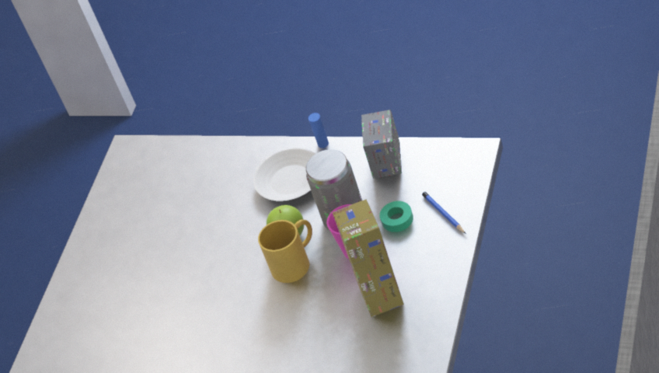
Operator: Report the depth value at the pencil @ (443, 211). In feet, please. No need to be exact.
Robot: Somewhere near 10 ft.
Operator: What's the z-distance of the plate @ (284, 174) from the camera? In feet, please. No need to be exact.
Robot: I'd estimate 10 ft.
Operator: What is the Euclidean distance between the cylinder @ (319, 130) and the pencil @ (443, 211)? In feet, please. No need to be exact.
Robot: Around 1 ft, point to point.
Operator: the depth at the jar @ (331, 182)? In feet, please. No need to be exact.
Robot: 9 ft from the camera.
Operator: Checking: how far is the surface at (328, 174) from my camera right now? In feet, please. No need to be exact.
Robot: The camera is 9 ft from the surface at (328, 174).
